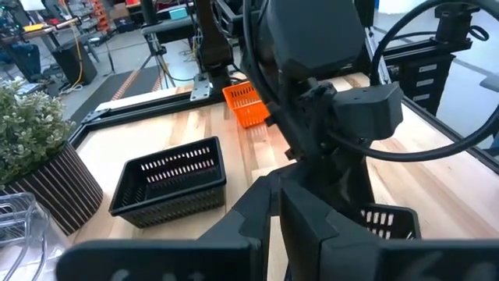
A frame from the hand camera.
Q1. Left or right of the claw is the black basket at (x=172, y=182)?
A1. Left, I think.

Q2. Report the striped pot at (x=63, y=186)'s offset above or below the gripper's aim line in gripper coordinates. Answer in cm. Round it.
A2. The TCP, moving up or down in the tool frame to center on the striped pot at (x=63, y=186), needs to go 12 centimeters down.

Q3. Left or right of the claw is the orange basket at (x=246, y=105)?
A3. Left, I think.

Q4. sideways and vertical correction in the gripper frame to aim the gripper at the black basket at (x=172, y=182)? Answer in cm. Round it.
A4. The gripper should go 15 centimeters left and 16 centimeters down.

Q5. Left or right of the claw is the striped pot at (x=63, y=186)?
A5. Left, I think.

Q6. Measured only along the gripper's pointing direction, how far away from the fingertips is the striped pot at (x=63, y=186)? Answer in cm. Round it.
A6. 22 centimeters from the fingertips.

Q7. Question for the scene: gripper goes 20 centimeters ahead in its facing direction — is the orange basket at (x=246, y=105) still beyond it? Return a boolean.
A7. true

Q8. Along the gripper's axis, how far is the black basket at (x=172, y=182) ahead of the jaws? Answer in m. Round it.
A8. Roughly 0.29 meters ahead of the tips.

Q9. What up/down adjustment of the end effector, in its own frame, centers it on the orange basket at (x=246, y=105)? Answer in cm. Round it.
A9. It's 5 centimeters down in the gripper's frame.

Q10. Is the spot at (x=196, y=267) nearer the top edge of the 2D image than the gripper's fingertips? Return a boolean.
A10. False.

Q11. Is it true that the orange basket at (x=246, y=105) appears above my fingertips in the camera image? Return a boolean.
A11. True.

